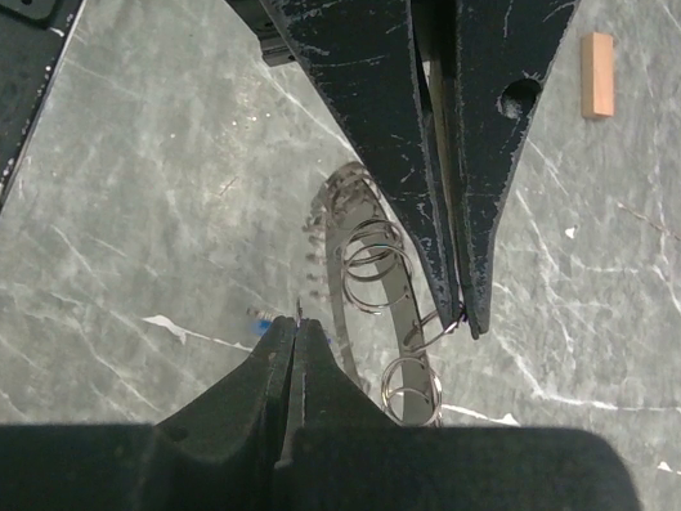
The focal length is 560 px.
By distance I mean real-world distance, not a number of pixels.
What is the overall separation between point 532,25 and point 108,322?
0.334m

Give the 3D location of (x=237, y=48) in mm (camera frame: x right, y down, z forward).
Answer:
(-74, -149, 399)

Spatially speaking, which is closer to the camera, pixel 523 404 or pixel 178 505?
pixel 178 505

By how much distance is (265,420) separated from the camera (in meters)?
0.079

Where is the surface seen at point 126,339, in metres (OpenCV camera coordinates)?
(-0.141, 0.055, 0.363)

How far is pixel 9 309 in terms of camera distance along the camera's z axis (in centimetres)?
33.7

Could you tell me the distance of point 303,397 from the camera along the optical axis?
89 millimetres

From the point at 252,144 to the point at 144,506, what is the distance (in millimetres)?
384

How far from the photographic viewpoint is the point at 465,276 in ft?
0.477

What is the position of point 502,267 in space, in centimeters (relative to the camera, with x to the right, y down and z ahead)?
(13.8, 1.0, 48.5)

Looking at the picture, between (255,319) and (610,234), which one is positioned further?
(610,234)

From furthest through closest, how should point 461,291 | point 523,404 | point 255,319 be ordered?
point 523,404 → point 255,319 → point 461,291

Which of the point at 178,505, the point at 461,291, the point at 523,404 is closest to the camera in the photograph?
the point at 178,505

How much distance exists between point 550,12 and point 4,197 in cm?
34.6

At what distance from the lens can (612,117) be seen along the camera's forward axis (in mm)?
541

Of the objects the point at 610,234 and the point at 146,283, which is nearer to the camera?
the point at 146,283

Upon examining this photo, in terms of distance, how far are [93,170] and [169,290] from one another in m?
0.093

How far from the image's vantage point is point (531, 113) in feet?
0.362

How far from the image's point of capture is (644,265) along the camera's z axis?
551 mm

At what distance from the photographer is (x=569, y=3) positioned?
0.289 feet

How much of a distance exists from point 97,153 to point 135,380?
5.96 inches

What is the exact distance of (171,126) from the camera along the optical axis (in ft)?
1.245

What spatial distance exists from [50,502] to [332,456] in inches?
0.62
